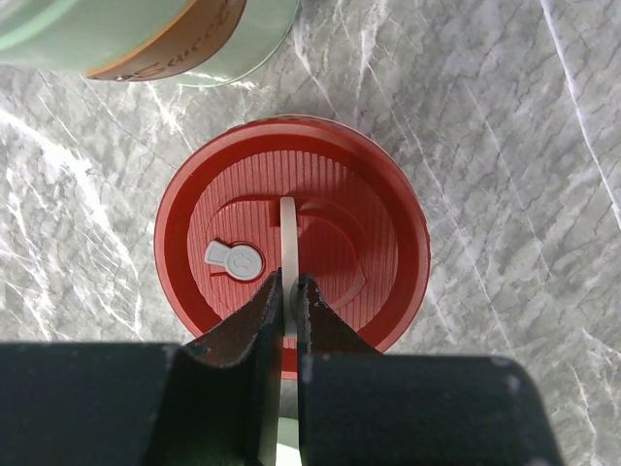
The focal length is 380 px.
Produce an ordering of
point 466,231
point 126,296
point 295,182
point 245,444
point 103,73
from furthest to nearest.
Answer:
point 126,296 > point 466,231 > point 295,182 > point 103,73 > point 245,444

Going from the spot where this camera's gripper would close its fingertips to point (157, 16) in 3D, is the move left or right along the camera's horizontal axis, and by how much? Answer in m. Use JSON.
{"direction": "left", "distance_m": 0.029}

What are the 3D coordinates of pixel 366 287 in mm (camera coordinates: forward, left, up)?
(160, -24, -22)

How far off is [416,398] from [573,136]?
0.209 meters

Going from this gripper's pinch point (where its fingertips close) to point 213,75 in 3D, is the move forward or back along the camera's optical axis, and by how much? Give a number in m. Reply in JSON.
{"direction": "forward", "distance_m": 0.035}

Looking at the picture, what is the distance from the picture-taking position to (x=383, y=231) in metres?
0.153

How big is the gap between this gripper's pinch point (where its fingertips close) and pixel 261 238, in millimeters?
22

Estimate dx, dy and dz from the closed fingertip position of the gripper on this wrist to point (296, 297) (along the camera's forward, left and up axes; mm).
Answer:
(-21, -2, -3)

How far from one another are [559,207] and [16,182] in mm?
312

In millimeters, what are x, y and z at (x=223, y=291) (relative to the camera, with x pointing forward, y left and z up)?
(164, 37, -24)

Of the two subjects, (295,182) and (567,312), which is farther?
(567,312)

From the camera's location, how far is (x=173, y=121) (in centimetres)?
20.6

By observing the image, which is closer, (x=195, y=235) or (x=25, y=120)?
(x=195, y=235)

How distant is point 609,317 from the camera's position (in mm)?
216

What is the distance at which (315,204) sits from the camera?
0.498 feet

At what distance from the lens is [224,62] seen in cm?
16.4

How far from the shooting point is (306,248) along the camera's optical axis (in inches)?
6.03

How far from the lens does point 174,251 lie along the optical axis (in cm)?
16.0

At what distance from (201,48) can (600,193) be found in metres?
0.203

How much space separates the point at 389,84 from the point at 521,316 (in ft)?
0.502

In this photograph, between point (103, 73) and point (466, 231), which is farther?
point (466, 231)

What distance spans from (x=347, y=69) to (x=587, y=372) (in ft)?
0.746

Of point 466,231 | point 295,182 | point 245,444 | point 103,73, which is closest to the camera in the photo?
point 245,444

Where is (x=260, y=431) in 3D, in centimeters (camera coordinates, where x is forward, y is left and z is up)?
(7.5, 1.0, -3.9)

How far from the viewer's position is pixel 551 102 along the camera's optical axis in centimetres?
18.3

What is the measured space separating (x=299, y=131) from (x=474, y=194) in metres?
0.112

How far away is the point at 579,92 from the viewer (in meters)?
0.181
